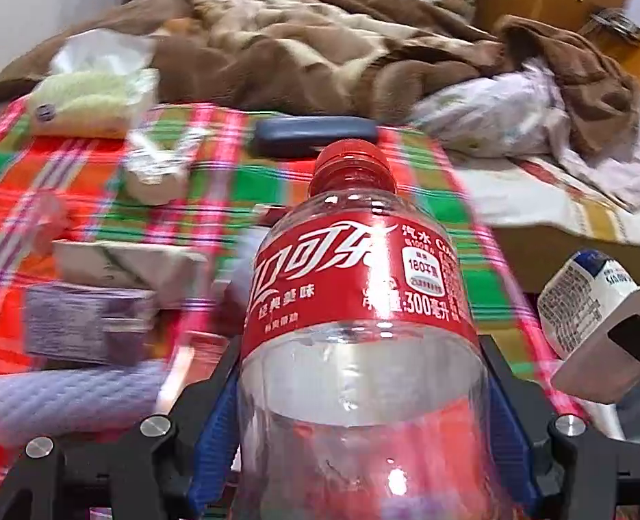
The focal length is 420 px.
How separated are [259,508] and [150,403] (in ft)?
0.457

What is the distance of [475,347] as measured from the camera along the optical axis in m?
0.098

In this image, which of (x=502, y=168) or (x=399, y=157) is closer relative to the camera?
(x=399, y=157)

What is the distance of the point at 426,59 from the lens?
0.753 m

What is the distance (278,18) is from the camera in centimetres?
84.7

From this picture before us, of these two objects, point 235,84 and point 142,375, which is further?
point 235,84

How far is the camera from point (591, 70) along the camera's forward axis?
2.825ft

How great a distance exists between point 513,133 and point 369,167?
2.319 feet

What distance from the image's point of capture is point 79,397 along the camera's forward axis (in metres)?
0.180

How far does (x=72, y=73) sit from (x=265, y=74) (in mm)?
296

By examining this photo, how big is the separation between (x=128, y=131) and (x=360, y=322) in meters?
0.389

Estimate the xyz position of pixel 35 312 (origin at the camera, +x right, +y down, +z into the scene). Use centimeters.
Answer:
(-14.9, 3.0, 18.3)

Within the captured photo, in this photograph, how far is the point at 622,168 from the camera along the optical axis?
83.5 cm

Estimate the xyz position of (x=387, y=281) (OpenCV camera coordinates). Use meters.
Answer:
(0.016, 0.005, 0.099)

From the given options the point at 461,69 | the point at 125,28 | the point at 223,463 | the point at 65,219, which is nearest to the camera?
the point at 223,463

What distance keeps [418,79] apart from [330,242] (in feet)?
2.014

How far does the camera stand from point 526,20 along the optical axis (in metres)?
1.081

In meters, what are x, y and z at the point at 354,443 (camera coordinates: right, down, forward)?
(0.006, 0.036, 0.078)

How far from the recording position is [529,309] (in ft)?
1.057

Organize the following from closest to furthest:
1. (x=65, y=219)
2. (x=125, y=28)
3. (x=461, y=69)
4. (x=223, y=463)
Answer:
(x=223, y=463) < (x=65, y=219) < (x=125, y=28) < (x=461, y=69)

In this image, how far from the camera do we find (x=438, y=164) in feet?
1.562

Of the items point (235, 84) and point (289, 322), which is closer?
point (289, 322)

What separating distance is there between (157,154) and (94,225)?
84mm
